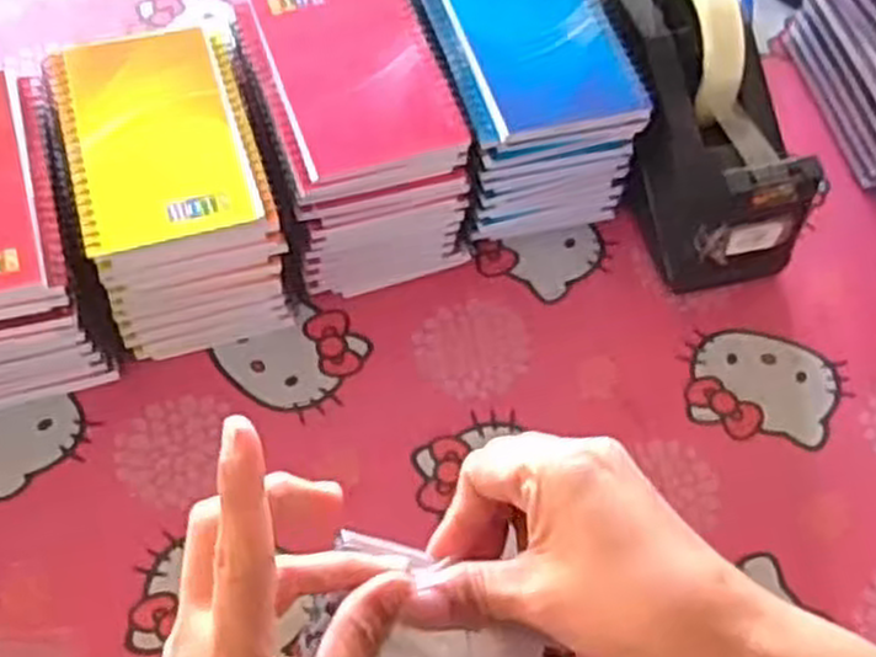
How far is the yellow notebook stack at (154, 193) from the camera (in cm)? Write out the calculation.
Endpoints: (135, 35), (208, 351)
True span ~ 17.6 cm
Span in the image = sqrt((208 - 135)**2 + (351 - 35)**2) = 324 px
Focal length ~ 960 px
Distance = focal length * true span / span in the image = 960 * 17.6 / 324 = 52.1 cm
